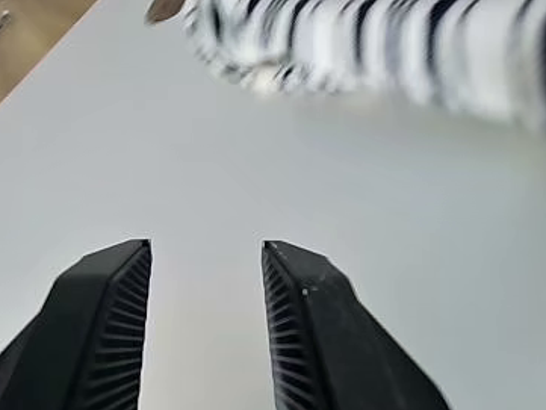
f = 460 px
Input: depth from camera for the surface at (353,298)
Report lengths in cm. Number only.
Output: 7.1
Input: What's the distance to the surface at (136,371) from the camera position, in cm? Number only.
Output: 7.3
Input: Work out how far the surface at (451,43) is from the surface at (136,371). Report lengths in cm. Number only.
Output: 8.6
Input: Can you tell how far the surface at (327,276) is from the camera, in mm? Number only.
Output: 76
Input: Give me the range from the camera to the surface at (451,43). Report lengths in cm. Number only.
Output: 9.6
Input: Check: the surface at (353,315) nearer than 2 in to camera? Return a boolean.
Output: false
